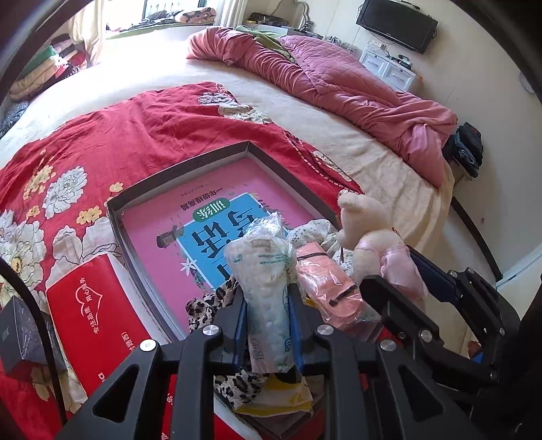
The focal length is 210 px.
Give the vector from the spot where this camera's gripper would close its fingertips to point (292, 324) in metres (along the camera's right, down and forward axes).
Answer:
(0.011, 0.007, -0.037)

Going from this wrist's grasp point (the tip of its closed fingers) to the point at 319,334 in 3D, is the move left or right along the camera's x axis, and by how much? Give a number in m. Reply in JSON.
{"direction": "right", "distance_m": 0.021}

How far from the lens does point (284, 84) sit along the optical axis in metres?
0.555

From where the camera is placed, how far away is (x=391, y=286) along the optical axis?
9.5 cm

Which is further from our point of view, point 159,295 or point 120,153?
point 120,153

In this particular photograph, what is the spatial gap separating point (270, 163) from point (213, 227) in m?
0.128

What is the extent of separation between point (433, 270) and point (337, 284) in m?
0.078

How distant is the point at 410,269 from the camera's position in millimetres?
107

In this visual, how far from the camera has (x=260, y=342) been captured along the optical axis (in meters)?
0.097

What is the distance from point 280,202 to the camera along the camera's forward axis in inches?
10.97

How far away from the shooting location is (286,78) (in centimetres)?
54.0

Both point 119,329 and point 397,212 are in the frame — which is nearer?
point 119,329

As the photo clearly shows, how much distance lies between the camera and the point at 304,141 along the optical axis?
0.389 m

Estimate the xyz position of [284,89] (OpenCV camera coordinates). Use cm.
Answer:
(5.0, -49.8, 57.0)

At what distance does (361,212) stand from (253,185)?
0.582ft

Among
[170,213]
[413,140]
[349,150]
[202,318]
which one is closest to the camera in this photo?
[202,318]

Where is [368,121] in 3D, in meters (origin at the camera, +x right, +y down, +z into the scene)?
(0.285, -0.332, 0.480)

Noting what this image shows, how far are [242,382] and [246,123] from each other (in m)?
0.379

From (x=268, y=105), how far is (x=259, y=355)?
551 millimetres

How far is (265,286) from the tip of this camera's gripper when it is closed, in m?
0.025

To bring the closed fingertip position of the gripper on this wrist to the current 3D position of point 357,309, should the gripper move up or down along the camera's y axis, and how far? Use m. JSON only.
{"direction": "down", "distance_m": 0.023}

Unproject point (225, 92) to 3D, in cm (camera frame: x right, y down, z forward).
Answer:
(-11.9, -39.8, 46.5)

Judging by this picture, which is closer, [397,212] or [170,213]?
[170,213]

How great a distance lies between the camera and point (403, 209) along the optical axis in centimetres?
35.7

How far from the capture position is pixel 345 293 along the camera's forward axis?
0.155 m

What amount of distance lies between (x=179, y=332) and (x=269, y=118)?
0.430 m

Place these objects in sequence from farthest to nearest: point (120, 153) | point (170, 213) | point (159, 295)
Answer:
point (120, 153) → point (170, 213) → point (159, 295)
